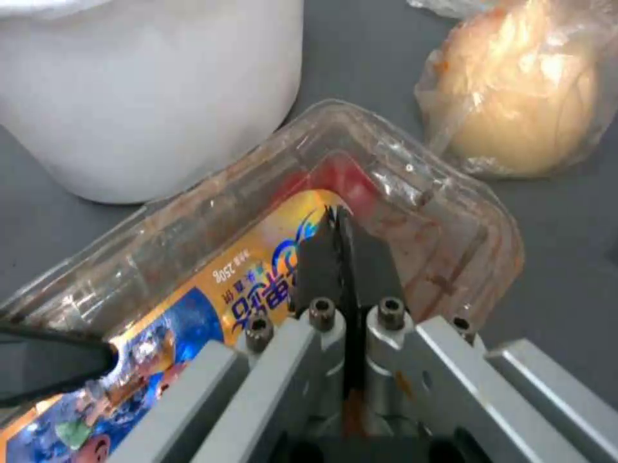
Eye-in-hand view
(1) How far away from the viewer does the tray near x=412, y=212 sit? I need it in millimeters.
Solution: 150 mm
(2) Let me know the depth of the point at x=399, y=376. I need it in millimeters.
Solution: 86 mm
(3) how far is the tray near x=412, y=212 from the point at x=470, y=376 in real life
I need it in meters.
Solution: 0.091 m
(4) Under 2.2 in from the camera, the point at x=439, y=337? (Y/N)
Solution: N
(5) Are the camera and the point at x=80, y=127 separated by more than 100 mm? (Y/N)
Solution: Y
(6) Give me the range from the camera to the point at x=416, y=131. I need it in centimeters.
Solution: 18.7 cm
